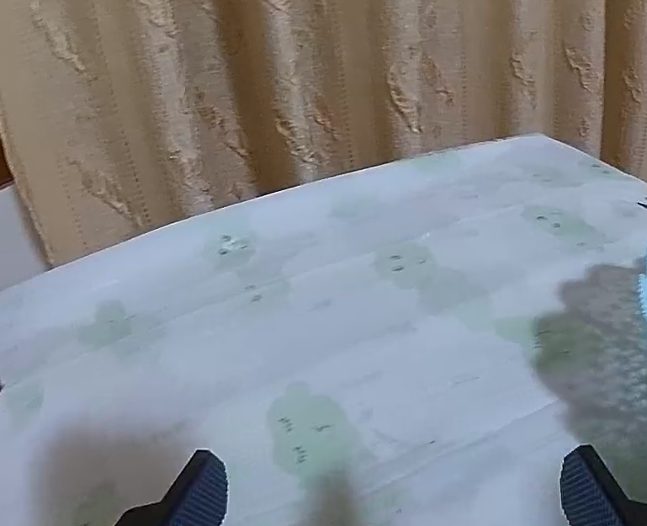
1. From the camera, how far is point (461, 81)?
30.6 in
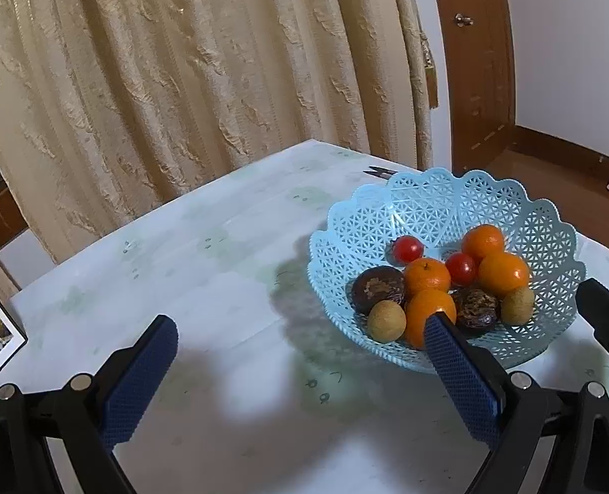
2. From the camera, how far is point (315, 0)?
23.7 in
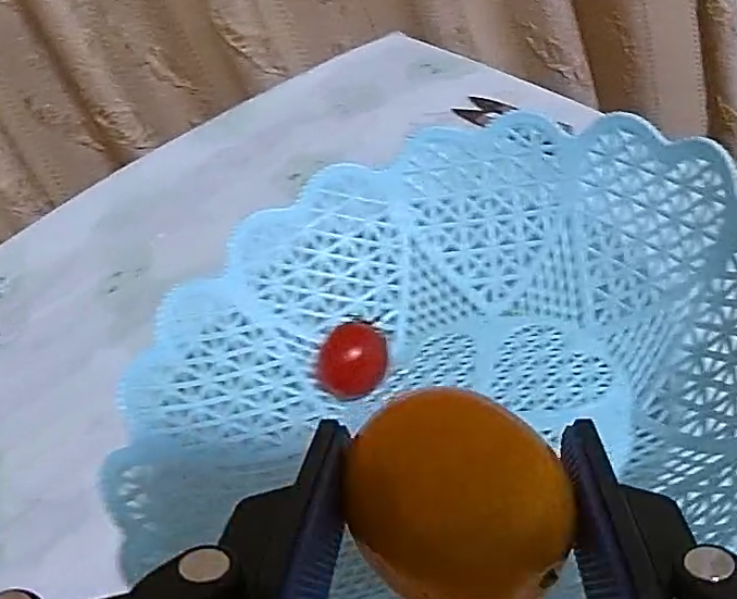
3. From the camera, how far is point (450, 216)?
10.4 in
